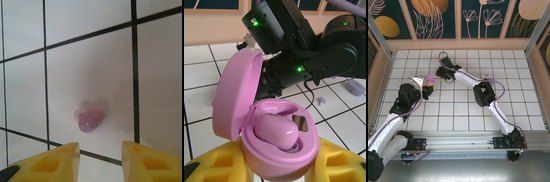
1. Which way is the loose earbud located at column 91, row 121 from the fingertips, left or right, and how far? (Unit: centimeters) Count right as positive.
-0.7
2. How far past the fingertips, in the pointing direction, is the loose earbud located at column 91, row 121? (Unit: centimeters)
2.8
